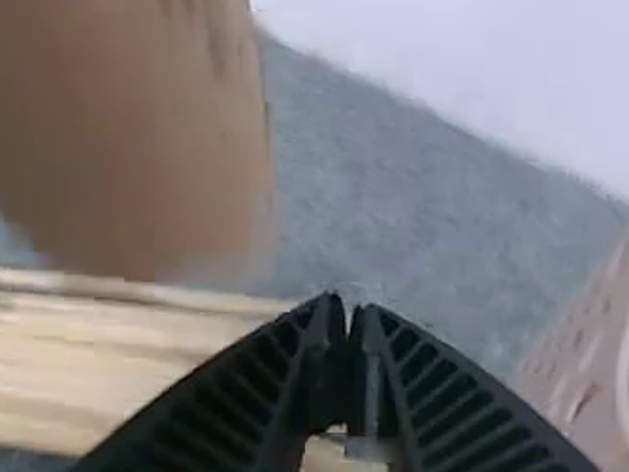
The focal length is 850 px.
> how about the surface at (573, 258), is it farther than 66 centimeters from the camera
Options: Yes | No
No
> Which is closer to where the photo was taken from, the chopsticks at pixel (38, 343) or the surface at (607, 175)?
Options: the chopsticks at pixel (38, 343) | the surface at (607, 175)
the chopsticks at pixel (38, 343)
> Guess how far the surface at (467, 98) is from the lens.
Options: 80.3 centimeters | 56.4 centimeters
56.4 centimeters
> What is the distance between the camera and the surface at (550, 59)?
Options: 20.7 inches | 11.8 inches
20.7 inches
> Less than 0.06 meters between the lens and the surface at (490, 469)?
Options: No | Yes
No
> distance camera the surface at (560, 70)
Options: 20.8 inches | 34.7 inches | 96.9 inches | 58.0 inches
20.8 inches
